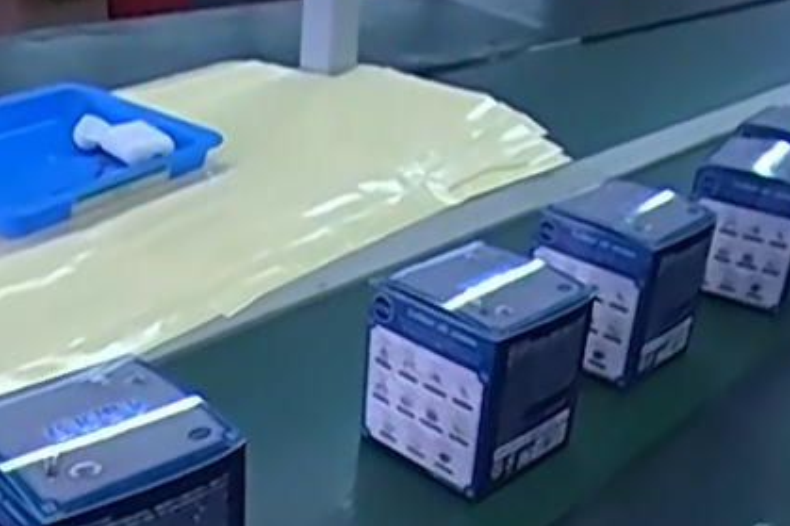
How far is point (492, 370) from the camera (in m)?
0.51
